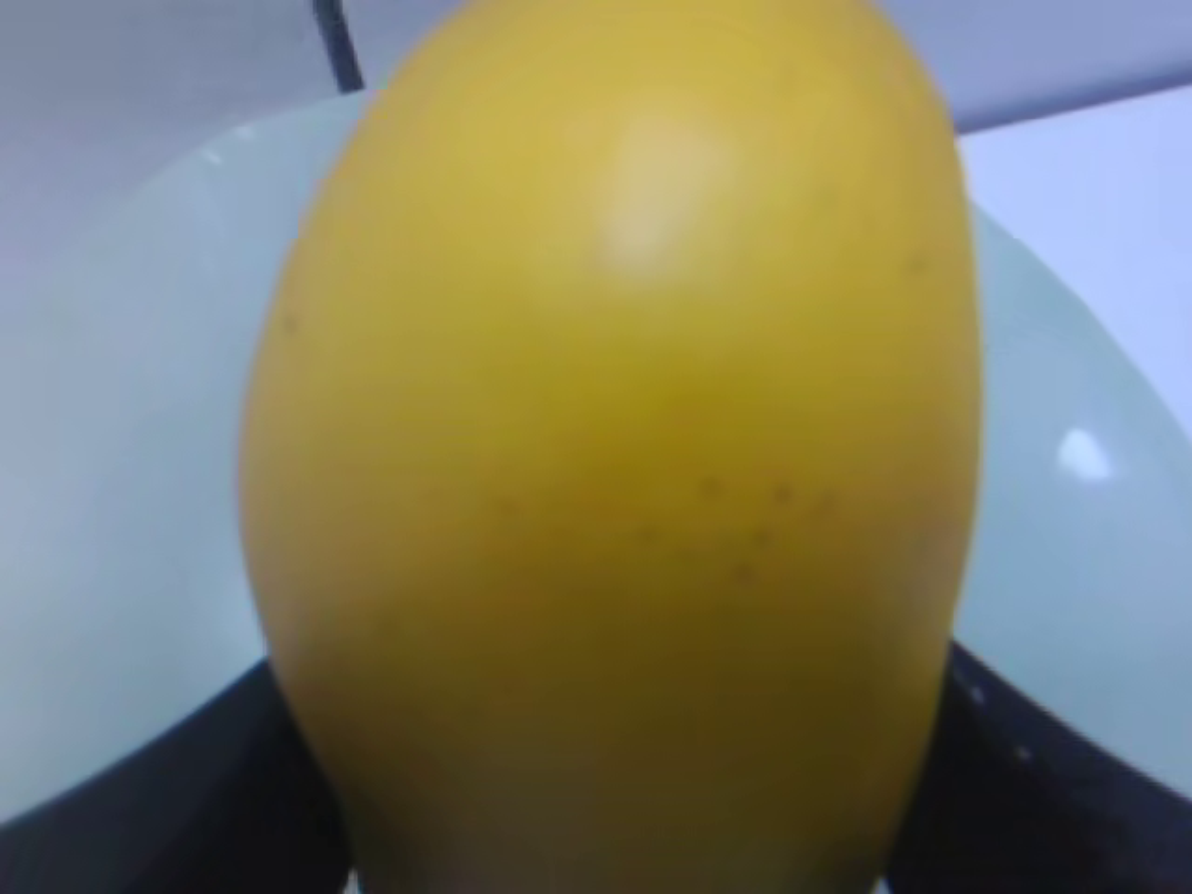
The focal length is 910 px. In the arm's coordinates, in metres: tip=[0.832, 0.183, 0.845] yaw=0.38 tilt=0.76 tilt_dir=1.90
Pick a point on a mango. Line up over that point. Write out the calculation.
Mango: pixel (613, 447)
Spot straight below the gripper: (616, 684)
Offset right in the image ≈ -0.005 m
Offset up in the image ≈ 0.009 m
Image right, in the arm's axes = (cos(yaw), sin(yaw)) = (cos(0.38), sin(0.38)) = (0.929, 0.371)
Image up, in the arm's axes = (-sin(yaw), cos(yaw)) = (-0.371, 0.929)
Move = offset right × image right + offset up × image up = -0.005 × (0.929, 0.371) + 0.009 × (-0.371, 0.929) = (-0.008, 0.007) m
Target = tip + move = (0.832, 0.183) + (-0.008, 0.007) = (0.824, 0.190) m
Length of the move = √((-0.008)² + 0.007²) = 0.011 m
Already lined up (within 0.02 m)? 0.011 < 0.02, so yes
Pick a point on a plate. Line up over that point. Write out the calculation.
Plate: pixel (133, 466)
Spot straight below the gripper: (616, 684)
Offset right in the image ≈ -0.080 m
Offset up in the image ≈ 0.037 m
Image right, in the arm's axes = (cos(yaw), sin(yaw)) = (cos(0.38), sin(0.38)) = (0.929, 0.371)
Image up, in the arm's axes = (-sin(yaw), cos(yaw)) = (-0.371, 0.929)
Move = offset right × image right + offset up × image up = -0.080 × (0.929, 0.371) + 0.037 × (-0.371, 0.929) = (-0.088, 0.005) m
Target = tip + move = (0.832, 0.183) + (-0.088, 0.005) = (0.744, 0.188) m
Length of the move = √((-0.088)² + 0.005²) = 0.088 m
Already lined up (within 0.02 m)? 0.088 ≥ 0.02, so no
